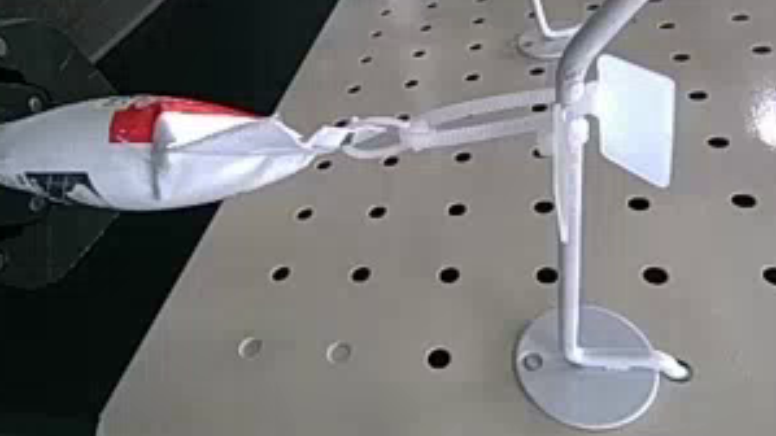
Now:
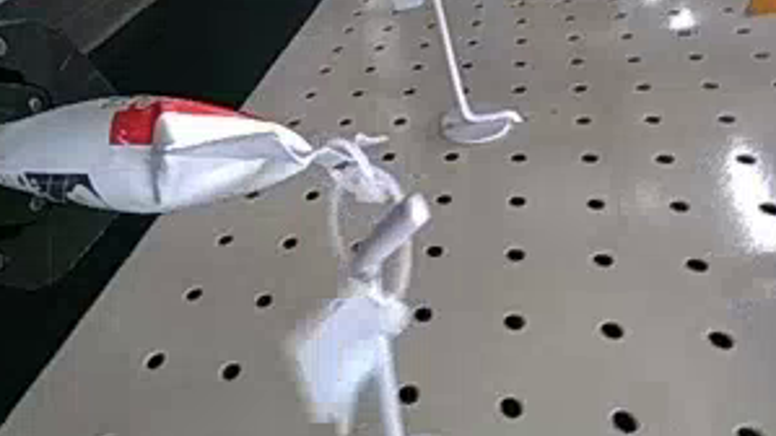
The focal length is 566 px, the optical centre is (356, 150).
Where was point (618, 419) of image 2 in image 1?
[771, 274]
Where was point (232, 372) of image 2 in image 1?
[358, 276]
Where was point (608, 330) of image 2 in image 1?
[740, 201]
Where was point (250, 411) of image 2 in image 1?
[387, 305]
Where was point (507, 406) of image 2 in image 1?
[650, 275]
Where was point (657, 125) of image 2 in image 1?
[747, 22]
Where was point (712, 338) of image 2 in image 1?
out of view
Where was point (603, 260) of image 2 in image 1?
[718, 143]
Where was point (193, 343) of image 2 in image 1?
[313, 254]
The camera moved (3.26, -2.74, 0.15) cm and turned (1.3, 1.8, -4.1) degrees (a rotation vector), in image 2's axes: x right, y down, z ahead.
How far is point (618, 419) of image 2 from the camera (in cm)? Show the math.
Match in image 1: (771, 274)
Lens distortion: small
Without the rotation = (771, 274) rotated by (-1.3, -1.8, 4.1) degrees = (736, 313)
Shift in x = 736 - 618 = 118 px
Pixels from centre = 736 - 356 = 380 px
Depth = (focal length * move right - pixels from centre * move ahead) / shift = (566 * 3.26 - 380 * 0.15) / 118 = (1845.16 - 57) / 118 = 1788.16 / 118 = 15.2 cm
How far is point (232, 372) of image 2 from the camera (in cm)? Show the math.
Match in image 1: (358, 276)
Lens distortion: small
Without the rotation = (358, 276) rotated by (-1.3, -1.8, 4.1) degrees = (331, 289)
Shift in x = 331 - 232 = 99 px
Pixels from centre = 331 - 356 = -25 px
Depth = (focal length * move right - pixels from centre * move ahead) / shift = (566 * 3.26 - (-25) * 0.15) / 99 = (1845.16 - (-3.75)) / 99 = 1848.91 / 99 = 18.7 cm
